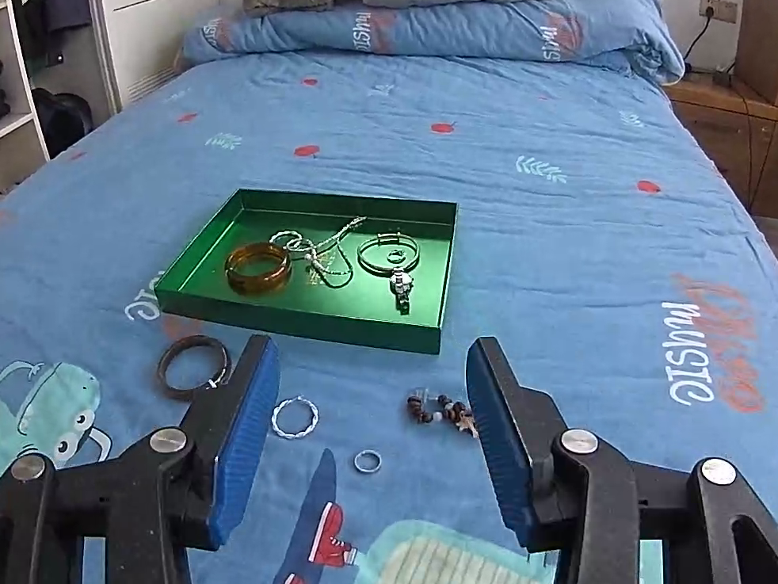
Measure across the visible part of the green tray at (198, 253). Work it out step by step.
Physical size ~ 30.6 cm
Edges: (184, 249), (449, 279)
Size in the image = sqrt((449 - 184)**2 + (279 - 249)**2) = 267 px
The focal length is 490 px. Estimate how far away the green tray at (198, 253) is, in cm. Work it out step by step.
Depth = focal length * physical size / size in the image = 490 * 30.6 / 267 = 56.2 cm
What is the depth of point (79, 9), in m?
1.314
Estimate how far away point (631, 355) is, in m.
0.407
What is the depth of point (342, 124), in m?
0.922
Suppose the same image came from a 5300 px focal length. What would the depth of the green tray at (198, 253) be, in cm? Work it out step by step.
Depth = focal length * physical size / size in the image = 5300 * 30.6 / 267 = 607.4 cm
